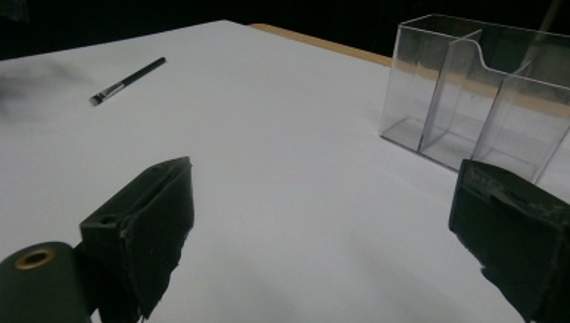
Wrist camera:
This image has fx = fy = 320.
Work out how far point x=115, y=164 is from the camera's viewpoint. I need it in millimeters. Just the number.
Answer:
271
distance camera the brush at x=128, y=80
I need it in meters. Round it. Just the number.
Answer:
0.41
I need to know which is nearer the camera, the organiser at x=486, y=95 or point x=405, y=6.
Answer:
organiser at x=486, y=95
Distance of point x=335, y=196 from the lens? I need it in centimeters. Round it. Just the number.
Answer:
24
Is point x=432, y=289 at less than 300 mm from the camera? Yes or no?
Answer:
yes
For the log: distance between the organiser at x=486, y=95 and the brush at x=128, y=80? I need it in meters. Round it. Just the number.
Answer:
0.39
